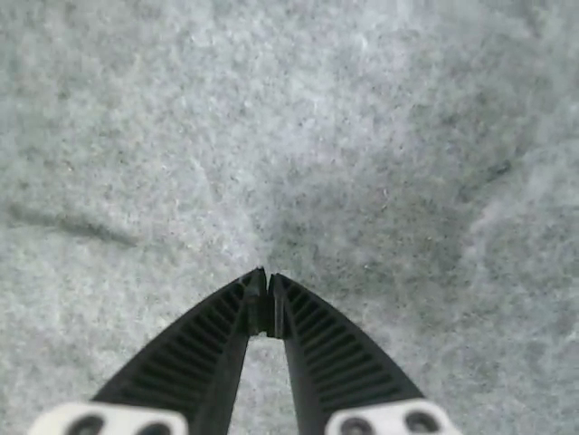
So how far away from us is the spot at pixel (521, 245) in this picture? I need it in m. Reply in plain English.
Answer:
Measured from the camera, the spot at pixel (521, 245) is 0.127 meters away.
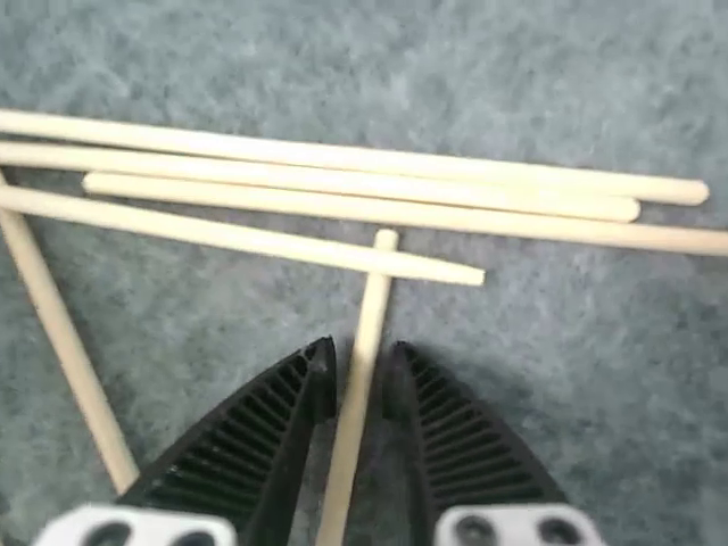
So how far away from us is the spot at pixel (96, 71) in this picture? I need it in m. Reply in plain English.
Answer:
Measured from the camera, the spot at pixel (96, 71) is 0.137 meters away.
